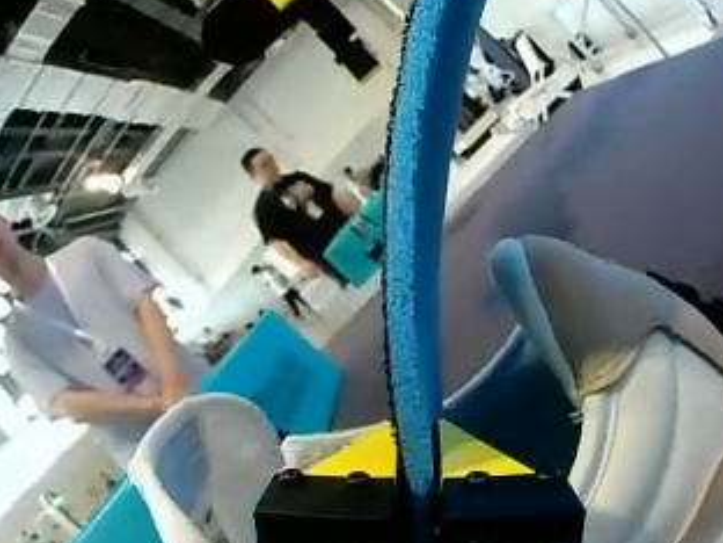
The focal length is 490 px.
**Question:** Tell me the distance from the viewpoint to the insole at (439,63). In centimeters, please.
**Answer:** 6.8

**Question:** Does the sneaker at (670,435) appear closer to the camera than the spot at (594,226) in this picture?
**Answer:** Yes.

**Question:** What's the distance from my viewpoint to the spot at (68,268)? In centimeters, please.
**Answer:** 111.0

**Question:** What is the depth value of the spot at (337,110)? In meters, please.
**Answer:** 6.338

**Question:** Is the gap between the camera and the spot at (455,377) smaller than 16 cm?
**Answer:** No.

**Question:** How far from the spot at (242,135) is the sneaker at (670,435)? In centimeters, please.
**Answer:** 704.1

